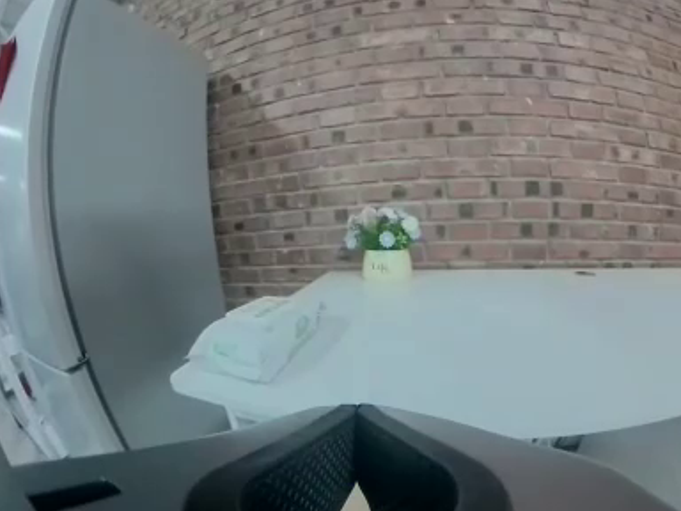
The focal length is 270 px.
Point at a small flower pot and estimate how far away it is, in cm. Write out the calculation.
Location: (382, 265)
Endpoints: (364, 266), (410, 266)
Apparent span = 410 - 364 = 46 px
Real span ~ 11.3 cm
Distance from the camera = focal length * real span / apparent span = 270 * 11.3 / 46 = 66.3 cm
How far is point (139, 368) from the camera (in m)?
0.508
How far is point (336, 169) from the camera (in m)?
0.751
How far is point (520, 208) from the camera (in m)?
0.681
